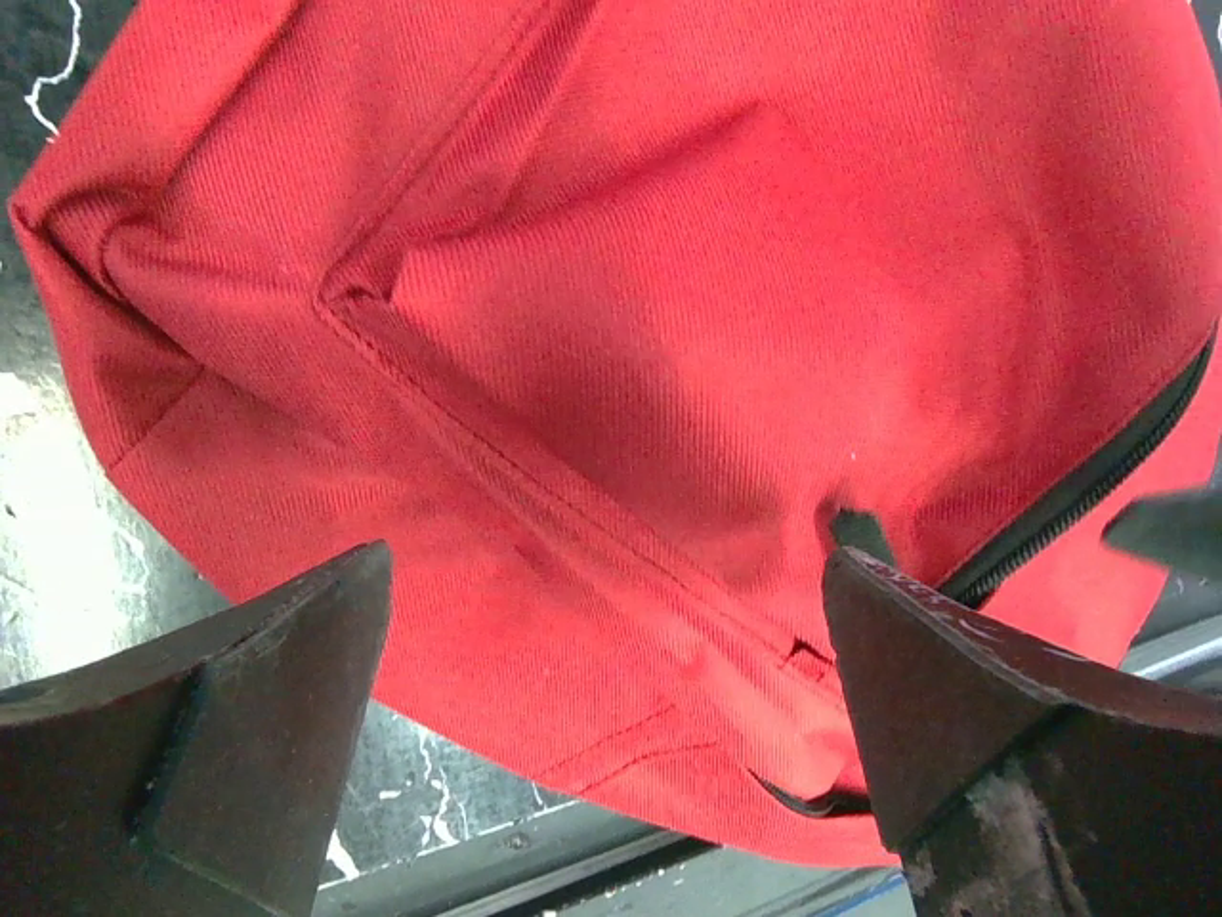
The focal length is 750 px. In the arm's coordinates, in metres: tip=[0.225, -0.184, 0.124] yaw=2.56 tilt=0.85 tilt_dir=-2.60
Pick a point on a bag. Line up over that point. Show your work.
Bag: at (583, 300)
Spot straight below the gripper: (549, 533)
Gap right in the picture ≈ 0.003 m
Gap up in the picture ≈ 0.054 m
Picture right, in the arm's axes = (cos(yaw), sin(yaw)) = (cos(2.56), sin(2.56)) = (-0.836, 0.549)
Picture up, in the arm's axes = (-sin(yaw), cos(yaw)) = (-0.549, -0.836)
Move = gap right × picture right + gap up × picture up = 0.003 × (-0.836, 0.549) + 0.054 × (-0.549, -0.836) = (-0.032, -0.043) m
Goal = tip + move = (0.225, -0.184) + (-0.032, -0.043) = (0.193, -0.227) m
Distance to move = √((-0.032)² + (-0.043)²) = 0.054 m
Lined up to begin with (within 0.02 m)? 0.054 ≥ 0.02, so no
